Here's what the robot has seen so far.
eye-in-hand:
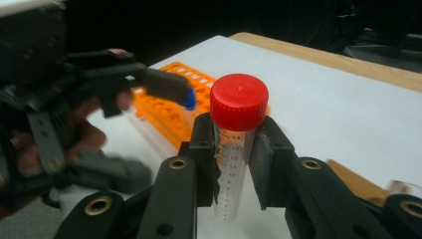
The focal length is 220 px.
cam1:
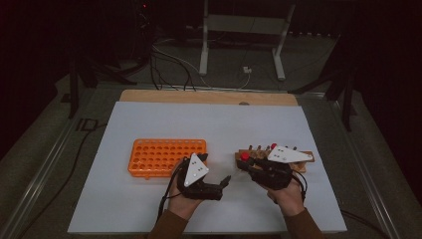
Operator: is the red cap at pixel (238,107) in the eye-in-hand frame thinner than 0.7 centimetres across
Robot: no
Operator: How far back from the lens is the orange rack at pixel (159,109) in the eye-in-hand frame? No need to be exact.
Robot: 33 centimetres
